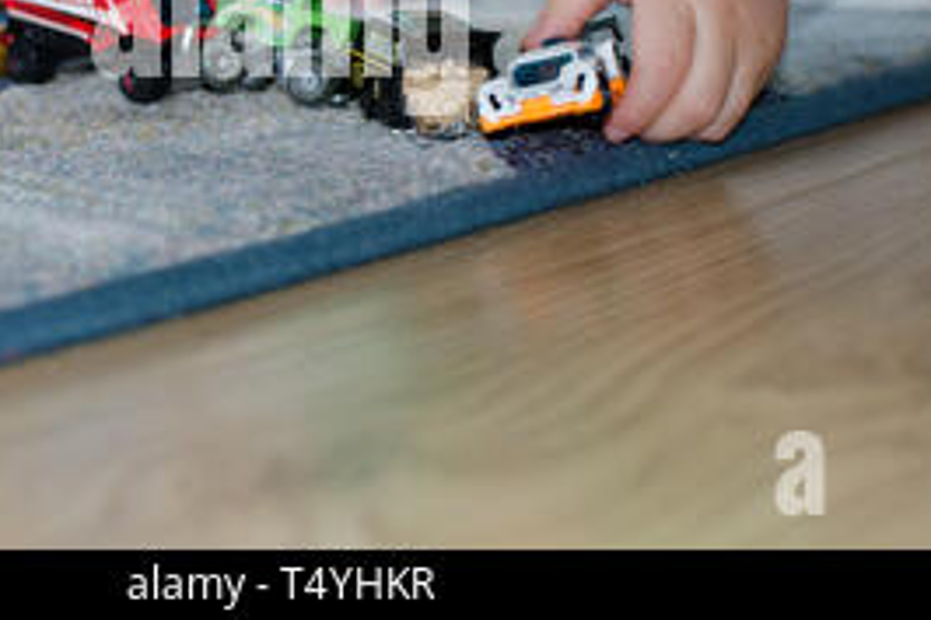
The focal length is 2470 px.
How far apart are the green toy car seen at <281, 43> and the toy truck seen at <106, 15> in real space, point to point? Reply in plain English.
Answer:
Measured in 3D, the distance from the green toy car seen at <281, 43> to the toy truck seen at <106, 15> is 6.1 cm.
